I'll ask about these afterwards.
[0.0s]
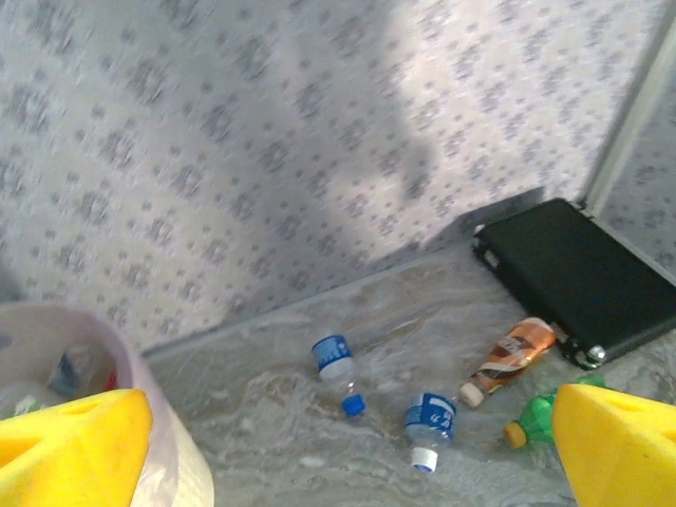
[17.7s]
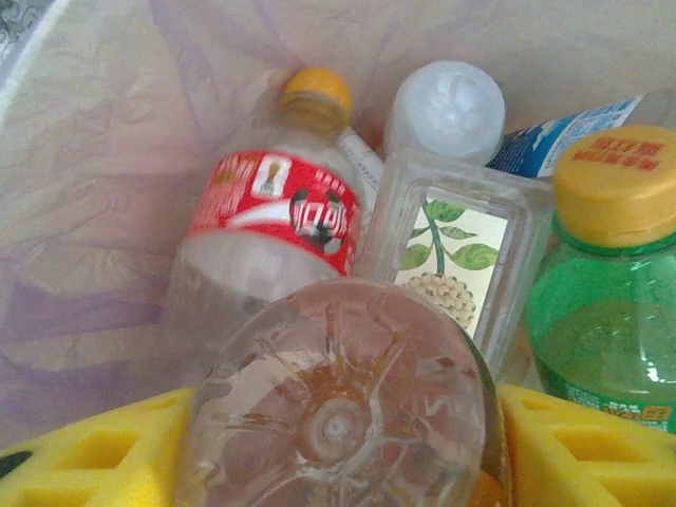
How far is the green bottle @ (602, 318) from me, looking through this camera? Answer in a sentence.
Measured from the camera, the green bottle @ (602, 318) is 4.5 inches away.
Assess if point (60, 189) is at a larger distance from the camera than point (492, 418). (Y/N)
Y
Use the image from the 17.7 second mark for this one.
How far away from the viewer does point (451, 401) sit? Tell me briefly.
The camera is separated from point (451, 401) by 2.7 inches.
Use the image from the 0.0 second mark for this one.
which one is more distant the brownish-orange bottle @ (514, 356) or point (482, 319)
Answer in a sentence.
Between point (482, 319) and the brownish-orange bottle @ (514, 356), the one that lies farther from the camera is point (482, 319).
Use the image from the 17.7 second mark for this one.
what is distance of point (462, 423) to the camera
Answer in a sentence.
From the look of it, point (462, 423) is 2.6 inches from the camera.
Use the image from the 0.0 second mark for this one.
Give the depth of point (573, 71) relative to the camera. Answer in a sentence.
From where the picture was taken, point (573, 71) is about 25.9 inches away.
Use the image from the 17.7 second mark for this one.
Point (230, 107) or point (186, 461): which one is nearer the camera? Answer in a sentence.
In the depth comparison of point (230, 107) and point (186, 461), the closer one is point (186, 461).
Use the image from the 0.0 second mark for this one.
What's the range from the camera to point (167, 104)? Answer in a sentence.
Seen from the camera, point (167, 104) lies at a depth of 18.0 inches.
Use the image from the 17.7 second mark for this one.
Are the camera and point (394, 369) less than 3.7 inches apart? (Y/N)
Y
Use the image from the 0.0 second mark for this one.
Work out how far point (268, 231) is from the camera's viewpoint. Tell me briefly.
Point (268, 231) has a depth from the camera of 25.1 inches.
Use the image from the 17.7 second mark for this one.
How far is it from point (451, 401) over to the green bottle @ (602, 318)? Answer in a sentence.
The 3D distance between point (451, 401) and the green bottle @ (602, 318) comes to 2.8 inches.
